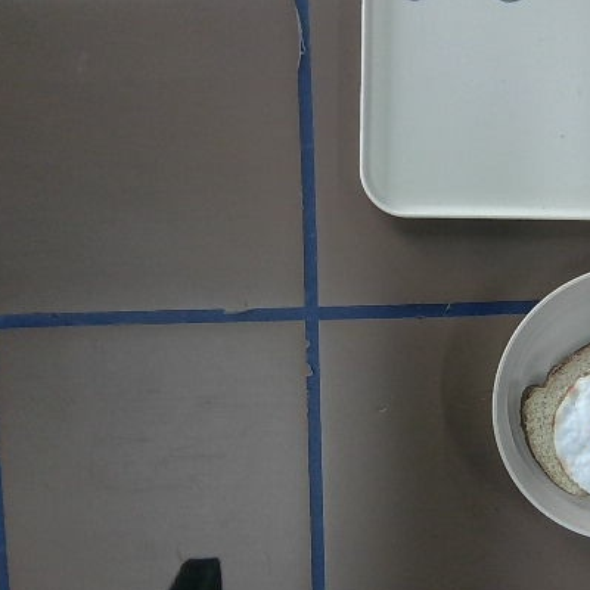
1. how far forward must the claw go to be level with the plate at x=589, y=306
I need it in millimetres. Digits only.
335
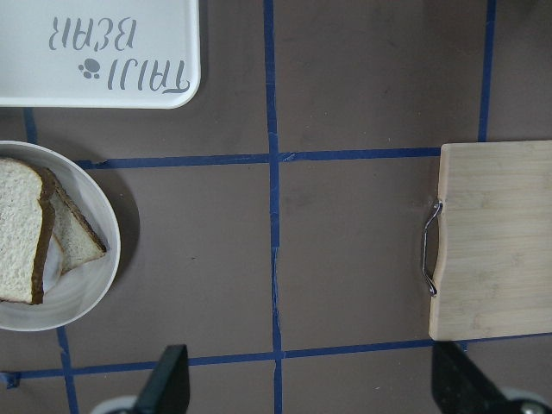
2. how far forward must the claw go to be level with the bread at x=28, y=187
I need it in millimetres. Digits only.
227
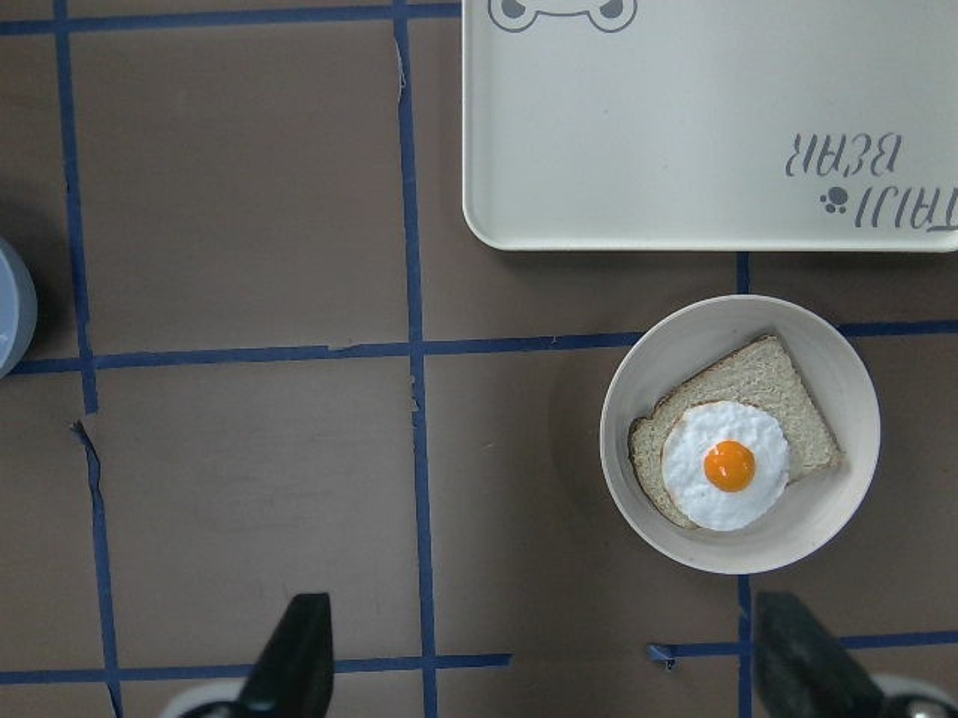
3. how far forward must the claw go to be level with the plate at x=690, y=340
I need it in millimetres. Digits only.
341
